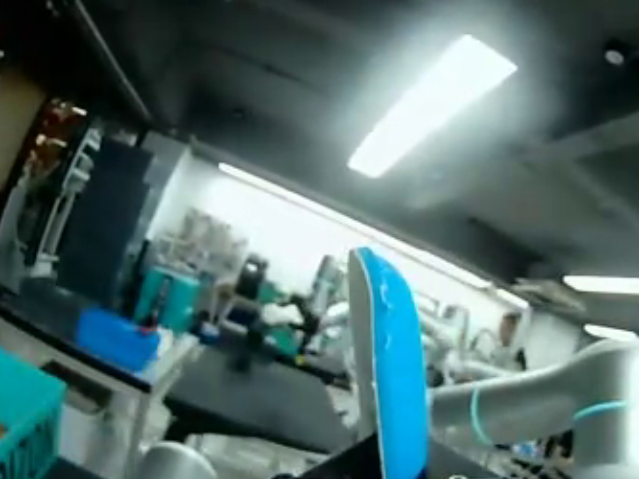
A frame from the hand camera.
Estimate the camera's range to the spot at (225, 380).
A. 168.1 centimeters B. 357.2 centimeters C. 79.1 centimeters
A
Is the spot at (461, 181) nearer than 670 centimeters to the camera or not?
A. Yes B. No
A
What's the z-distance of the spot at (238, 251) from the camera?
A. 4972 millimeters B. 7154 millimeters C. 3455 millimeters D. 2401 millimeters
A
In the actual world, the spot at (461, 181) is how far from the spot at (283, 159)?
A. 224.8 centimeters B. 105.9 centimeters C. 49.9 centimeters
A
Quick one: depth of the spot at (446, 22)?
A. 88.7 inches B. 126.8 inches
A
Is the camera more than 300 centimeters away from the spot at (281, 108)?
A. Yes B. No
A
